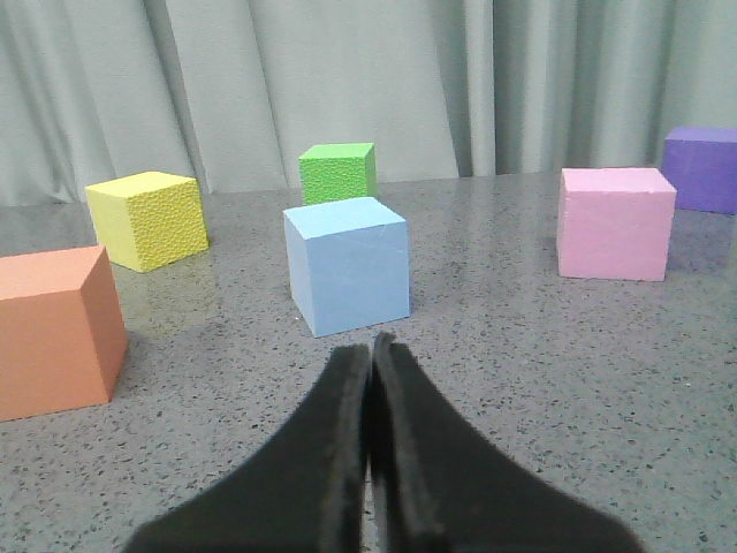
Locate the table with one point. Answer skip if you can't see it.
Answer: (553, 380)
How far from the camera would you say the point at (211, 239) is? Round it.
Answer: approximately 49 centimetres
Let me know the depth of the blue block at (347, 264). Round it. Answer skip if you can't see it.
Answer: approximately 31 centimetres
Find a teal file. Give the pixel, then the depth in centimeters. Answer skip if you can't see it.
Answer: skip
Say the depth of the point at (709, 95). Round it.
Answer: approximately 63 centimetres
